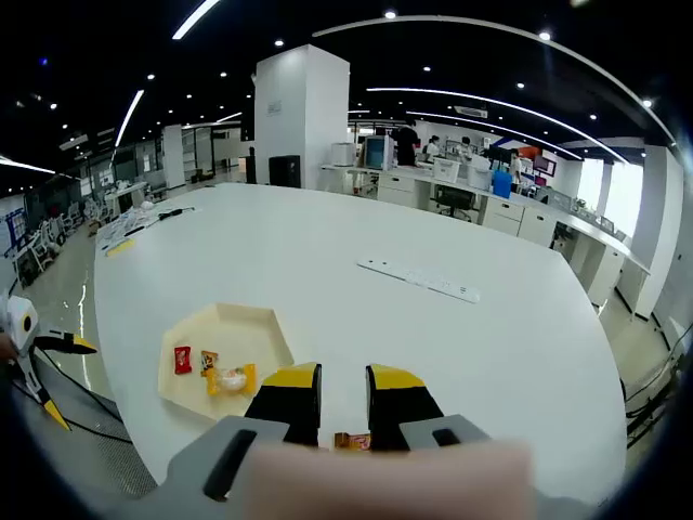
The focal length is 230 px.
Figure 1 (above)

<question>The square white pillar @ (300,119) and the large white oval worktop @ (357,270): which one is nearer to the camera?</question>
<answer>The large white oval worktop.</answer>
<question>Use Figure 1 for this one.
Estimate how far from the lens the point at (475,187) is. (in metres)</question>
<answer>2.01 m.</answer>
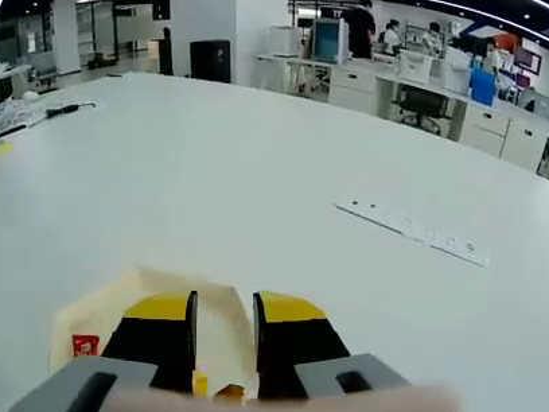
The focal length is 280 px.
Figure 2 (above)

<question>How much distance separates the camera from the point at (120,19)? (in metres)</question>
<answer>4.80 m.</answer>
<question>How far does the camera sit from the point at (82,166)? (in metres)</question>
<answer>0.52 m.</answer>
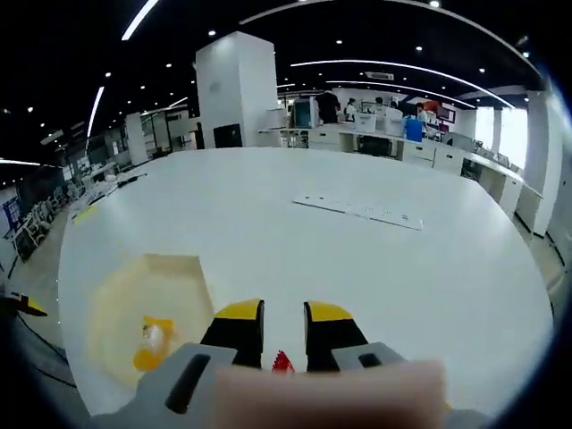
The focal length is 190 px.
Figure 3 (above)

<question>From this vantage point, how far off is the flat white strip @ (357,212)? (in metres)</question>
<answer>0.38 m.</answer>
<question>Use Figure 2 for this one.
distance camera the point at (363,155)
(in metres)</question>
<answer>0.66 m.</answer>
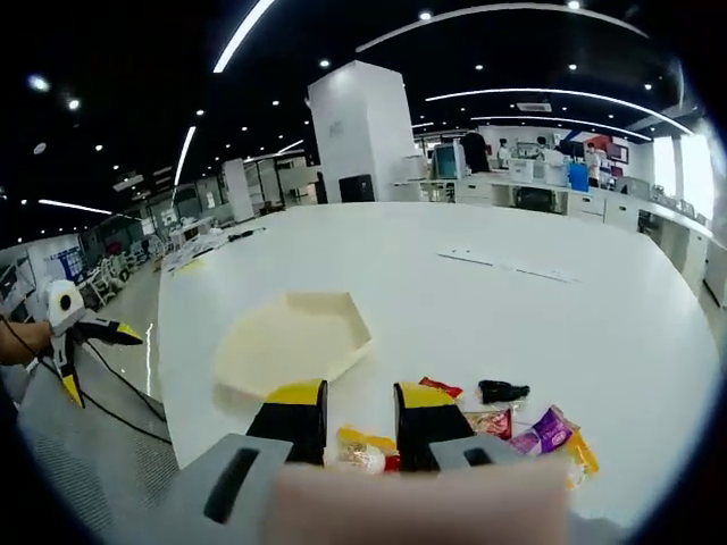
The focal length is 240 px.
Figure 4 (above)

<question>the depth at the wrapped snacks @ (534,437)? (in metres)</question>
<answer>0.12 m.</answer>
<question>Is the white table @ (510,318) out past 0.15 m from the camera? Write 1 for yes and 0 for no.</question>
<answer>1</answer>
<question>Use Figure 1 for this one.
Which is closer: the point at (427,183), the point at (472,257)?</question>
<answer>The point at (472,257).</answer>
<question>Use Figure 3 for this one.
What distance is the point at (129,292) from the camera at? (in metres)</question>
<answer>0.20 m.</answer>
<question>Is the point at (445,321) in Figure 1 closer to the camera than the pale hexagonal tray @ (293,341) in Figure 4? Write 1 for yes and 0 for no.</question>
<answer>0</answer>
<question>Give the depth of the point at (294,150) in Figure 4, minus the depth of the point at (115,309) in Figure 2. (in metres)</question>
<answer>5.02 m.</answer>
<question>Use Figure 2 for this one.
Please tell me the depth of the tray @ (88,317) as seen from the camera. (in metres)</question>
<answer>0.24 m.</answer>
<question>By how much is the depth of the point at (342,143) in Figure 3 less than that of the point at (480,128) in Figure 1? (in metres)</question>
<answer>3.17 m.</answer>
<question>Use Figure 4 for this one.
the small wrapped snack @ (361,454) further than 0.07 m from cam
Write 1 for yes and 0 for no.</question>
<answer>1</answer>
